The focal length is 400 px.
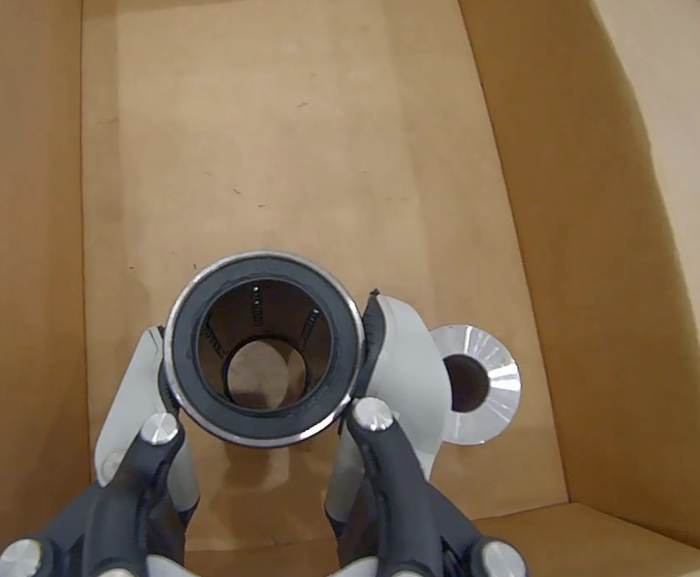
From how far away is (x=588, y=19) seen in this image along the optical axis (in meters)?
0.163

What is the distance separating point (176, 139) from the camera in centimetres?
18.7

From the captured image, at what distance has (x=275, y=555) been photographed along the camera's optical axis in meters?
0.143

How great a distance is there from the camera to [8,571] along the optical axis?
0.053m

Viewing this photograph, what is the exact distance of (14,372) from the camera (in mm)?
104

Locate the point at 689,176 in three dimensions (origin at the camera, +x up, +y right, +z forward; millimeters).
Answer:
(40, 121, 157)

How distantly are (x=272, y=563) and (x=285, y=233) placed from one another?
0.138 metres

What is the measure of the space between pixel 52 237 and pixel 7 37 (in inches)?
2.80

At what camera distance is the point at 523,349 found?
0.630 ft

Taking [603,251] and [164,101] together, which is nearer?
[603,251]

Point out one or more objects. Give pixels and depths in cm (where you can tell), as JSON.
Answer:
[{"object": "black cylindrical bearing", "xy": [266, 268], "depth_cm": 11.1}, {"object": "silver flanged ring", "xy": [485, 384]}]

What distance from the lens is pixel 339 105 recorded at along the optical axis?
0.678ft

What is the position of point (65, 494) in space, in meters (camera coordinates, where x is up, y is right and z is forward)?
(-0.074, -0.102, 0.120)

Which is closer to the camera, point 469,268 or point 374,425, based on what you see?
point 374,425

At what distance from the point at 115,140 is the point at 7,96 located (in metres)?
0.061

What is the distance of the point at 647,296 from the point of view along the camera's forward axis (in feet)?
0.482

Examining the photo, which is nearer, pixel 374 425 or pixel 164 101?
pixel 374 425

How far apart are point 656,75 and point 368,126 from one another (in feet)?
0.379
